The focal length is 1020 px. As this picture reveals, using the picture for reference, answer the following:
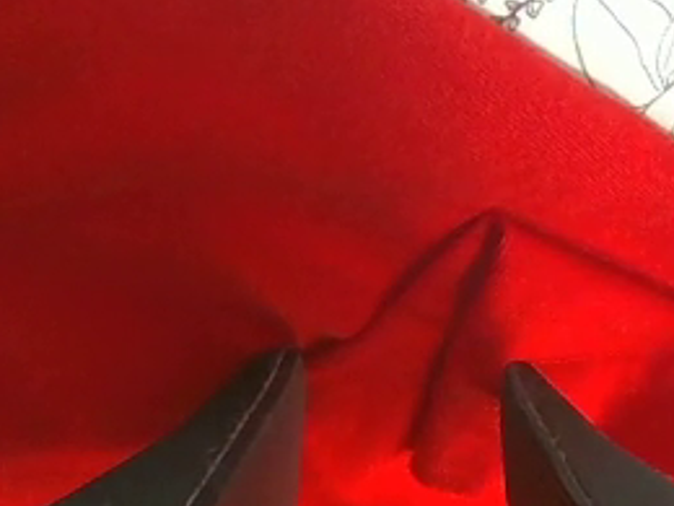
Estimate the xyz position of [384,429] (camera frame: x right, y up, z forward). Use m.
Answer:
(0.008, -0.027, 0.158)

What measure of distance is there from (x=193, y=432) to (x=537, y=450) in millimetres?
36

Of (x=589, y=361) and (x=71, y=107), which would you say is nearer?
(x=71, y=107)

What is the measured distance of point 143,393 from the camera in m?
0.138

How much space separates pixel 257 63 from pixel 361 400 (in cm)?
6.1

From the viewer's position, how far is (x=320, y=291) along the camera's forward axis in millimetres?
139

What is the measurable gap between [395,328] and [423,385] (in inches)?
0.52

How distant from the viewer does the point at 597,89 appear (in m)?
0.138

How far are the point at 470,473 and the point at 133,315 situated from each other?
0.209ft

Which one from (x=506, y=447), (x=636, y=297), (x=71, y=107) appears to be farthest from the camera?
(x=636, y=297)

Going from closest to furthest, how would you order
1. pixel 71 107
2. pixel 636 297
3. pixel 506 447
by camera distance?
pixel 71 107
pixel 506 447
pixel 636 297

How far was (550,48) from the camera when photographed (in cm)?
13.2

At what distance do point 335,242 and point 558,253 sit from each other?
0.115 ft

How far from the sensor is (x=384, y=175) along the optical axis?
0.418 feet

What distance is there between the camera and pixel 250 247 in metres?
0.130

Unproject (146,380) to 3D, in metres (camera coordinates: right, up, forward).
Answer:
(-0.025, -0.017, 0.137)

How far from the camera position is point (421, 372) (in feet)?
0.505

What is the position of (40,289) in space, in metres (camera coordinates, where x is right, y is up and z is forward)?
(-0.035, -0.004, 0.121)

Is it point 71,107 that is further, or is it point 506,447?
point 506,447

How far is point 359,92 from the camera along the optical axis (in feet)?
0.385

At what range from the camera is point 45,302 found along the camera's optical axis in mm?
123

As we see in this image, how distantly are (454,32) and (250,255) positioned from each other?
0.038 m
